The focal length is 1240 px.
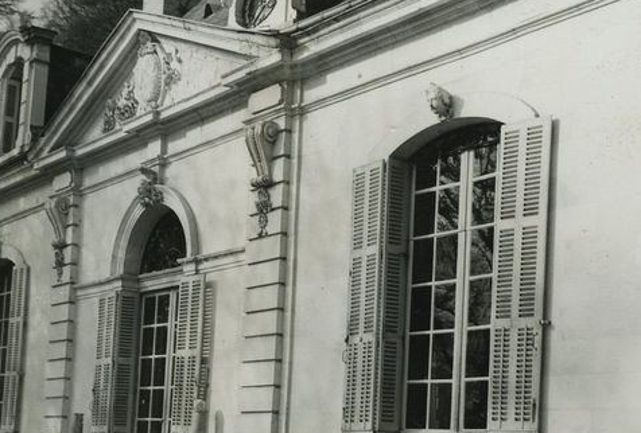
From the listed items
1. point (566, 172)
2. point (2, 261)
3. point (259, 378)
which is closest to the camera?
point (566, 172)

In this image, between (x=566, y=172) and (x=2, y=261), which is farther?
(x=2, y=261)

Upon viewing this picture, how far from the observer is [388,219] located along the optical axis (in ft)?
28.8

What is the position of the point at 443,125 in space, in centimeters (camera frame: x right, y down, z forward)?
(85, -63, 857)

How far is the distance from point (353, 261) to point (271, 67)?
2.04 metres

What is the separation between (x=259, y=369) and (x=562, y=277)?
3.23 m

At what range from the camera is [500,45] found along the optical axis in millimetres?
8198

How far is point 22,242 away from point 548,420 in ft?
29.9

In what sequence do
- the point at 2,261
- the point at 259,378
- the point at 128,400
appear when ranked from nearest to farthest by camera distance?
the point at 259,378
the point at 128,400
the point at 2,261

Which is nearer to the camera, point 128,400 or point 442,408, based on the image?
point 442,408

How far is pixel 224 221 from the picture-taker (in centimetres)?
1087

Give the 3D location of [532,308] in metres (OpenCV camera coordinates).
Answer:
(1.28, 0.56, 7.47)

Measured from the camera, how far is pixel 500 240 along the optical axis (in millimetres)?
7772

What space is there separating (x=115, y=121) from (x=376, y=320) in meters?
5.15

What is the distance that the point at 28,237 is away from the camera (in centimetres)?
1478

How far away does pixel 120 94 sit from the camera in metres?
12.8

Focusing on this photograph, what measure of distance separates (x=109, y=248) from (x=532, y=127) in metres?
6.10

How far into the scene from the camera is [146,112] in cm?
1221

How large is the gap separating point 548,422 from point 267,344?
306 centimetres

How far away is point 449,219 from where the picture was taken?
8582 millimetres

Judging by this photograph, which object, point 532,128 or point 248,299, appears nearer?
point 532,128

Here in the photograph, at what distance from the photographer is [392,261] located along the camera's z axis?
8.78 m

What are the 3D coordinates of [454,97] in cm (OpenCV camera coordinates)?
(91, -81, 845)
